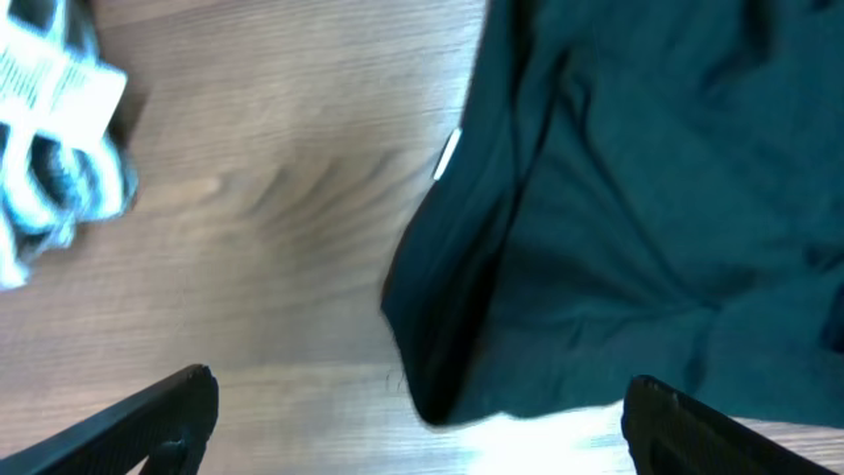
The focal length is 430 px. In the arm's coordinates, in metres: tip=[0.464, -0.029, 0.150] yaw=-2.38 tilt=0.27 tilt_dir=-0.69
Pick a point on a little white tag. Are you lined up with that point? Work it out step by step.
Little white tag: at (60, 87)
Spot straight below the gripper: (430, 250)
Offset right in the picture ~ -0.165 m
Offset up in the picture ~ 0.080 m
Picture right, in the arm's axes = (cos(yaw), sin(yaw)) = (cos(-2.38), sin(-2.38)) = (-0.724, -0.690)
Picture up, in the arm's axes = (-sin(yaw), cos(yaw)) = (0.690, -0.724)
Move = offset right * picture right + offset up * picture up = -0.165 * (-0.724, -0.690) + 0.080 * (0.690, -0.724) = (0.175, 0.056) m
New position = tip + move = (0.464, -0.029) + (0.175, 0.056) = (0.639, 0.027) m
Length of the move = sqrt(0.175**2 + 0.056**2) = 0.184 m
Lined up (within 0.02 m)? 0.184 >= 0.02, so no
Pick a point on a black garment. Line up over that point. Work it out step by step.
Black garment: at (620, 252)
Spot straight below the gripper: (430, 250)
Offset right in the picture ~ 0.103 m
Offset up in the picture ~ 0.002 m
Picture right, in the arm's axes = (cos(yaw), sin(yaw)) = (cos(-2.38), sin(-2.38)) = (-0.724, -0.690)
Picture up, in the arm's axes = (-sin(yaw), cos(yaw)) = (0.690, -0.724)
Move = offset right * picture right + offset up * picture up = 0.103 * (-0.724, -0.690) + 0.002 * (0.690, -0.724) = (-0.073, -0.073) m
New position = tip + move = (0.464, -0.029) + (-0.073, -0.073) = (0.391, -0.102) m
Length of the move = sqrt((-0.073)**2 + (-0.073)**2) = 0.103 m
Lined up before the move (within 0.02 m)? 0.103 >= 0.02, so no
